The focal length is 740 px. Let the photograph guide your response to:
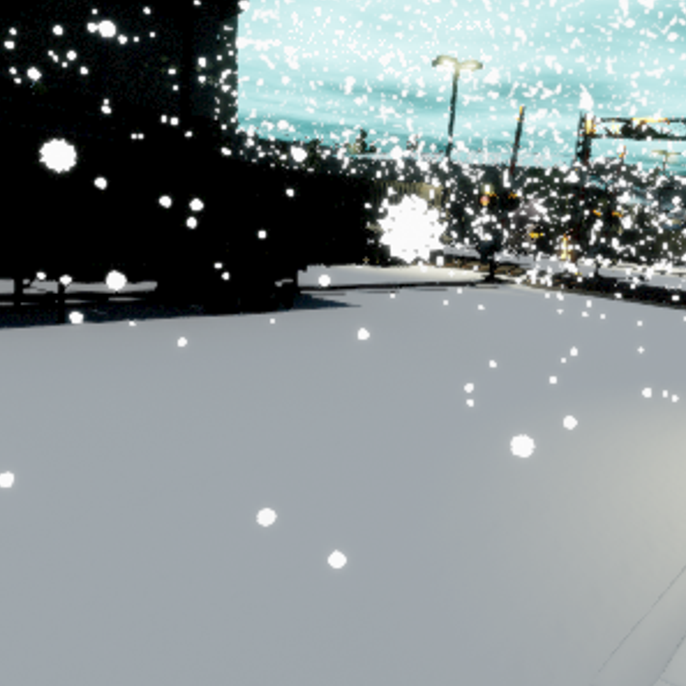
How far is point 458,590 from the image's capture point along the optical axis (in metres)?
5.57

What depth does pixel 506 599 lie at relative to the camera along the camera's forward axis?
545cm

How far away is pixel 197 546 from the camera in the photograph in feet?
20.2

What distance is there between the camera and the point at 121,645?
15.7 ft

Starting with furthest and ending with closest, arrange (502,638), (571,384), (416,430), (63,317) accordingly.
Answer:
(63,317), (571,384), (416,430), (502,638)

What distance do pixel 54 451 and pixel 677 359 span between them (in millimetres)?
13910

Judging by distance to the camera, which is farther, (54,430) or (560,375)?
(560,375)

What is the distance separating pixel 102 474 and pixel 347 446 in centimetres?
266

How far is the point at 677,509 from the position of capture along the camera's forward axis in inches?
290

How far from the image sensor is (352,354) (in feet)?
47.3

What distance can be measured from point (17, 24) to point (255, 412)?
1603cm

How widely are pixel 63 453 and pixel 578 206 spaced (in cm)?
3717

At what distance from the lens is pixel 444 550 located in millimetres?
6219

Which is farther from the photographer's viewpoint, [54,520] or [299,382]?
[299,382]

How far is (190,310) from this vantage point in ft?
60.2

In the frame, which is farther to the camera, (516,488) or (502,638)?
(516,488)

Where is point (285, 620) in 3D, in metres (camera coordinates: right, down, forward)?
(-0.35, 1.87, 5.12)

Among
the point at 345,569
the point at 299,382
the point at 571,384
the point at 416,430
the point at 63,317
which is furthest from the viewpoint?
the point at 63,317

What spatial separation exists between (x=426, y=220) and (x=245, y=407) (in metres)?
8.87

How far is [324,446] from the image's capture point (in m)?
8.80

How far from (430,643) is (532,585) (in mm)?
1200

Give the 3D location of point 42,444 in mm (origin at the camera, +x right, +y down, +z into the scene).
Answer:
(-3083, 1076, 8415)

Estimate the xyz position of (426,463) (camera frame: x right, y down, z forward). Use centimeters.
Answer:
(100, 138, 840)
